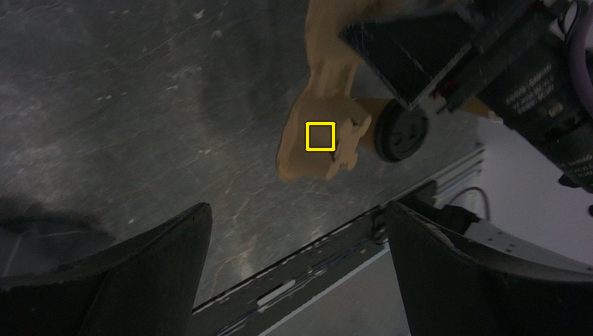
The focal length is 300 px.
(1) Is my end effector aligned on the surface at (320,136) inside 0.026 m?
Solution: no
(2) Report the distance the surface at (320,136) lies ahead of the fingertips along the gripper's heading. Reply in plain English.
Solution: Approximately 0.111 m.
